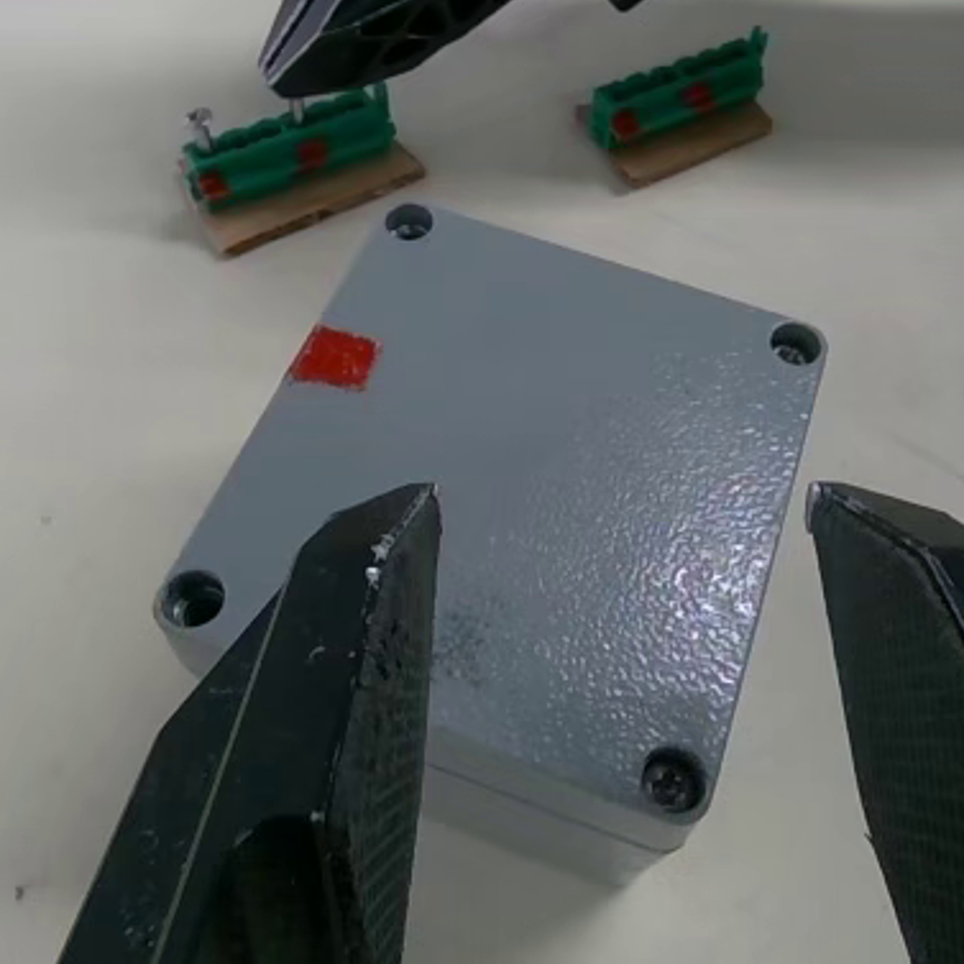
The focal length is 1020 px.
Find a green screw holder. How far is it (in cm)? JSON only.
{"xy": [285, 152], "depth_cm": 22.2}
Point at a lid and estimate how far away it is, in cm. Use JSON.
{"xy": [553, 461], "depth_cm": 13.6}
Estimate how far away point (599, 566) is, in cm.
12.8
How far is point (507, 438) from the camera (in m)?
0.14
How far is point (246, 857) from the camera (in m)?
0.06
